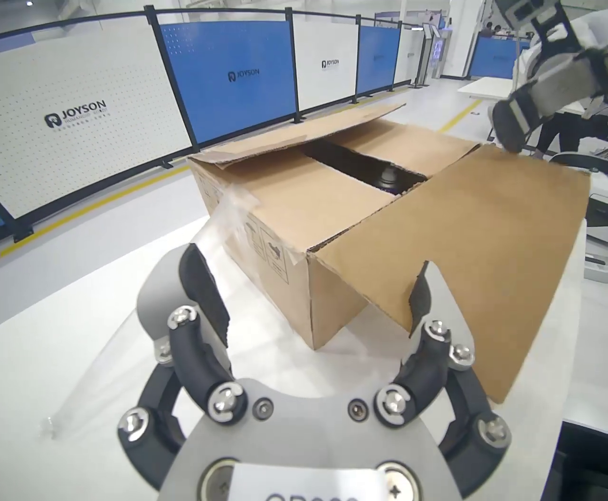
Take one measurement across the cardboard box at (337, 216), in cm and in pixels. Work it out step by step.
Real span ≈ 36.4 cm
Edge pixels: (190, 157), (550, 301)
Span in the image = √((550 - 190)² + (301 - 157)²) = 388 px
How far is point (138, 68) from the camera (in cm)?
162.0
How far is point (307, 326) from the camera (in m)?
0.23
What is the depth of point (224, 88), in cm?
219.6
